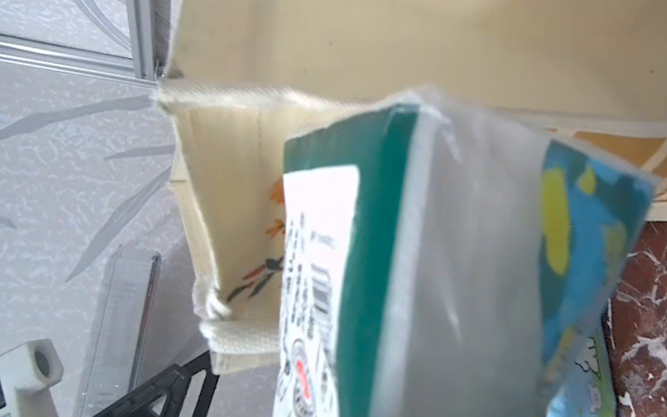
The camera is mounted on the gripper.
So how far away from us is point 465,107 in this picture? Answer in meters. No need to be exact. 0.07
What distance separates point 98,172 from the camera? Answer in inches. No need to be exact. 36
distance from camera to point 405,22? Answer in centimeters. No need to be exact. 20
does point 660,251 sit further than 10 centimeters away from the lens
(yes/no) Yes
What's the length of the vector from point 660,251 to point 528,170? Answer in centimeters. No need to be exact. 30
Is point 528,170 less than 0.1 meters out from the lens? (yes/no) Yes
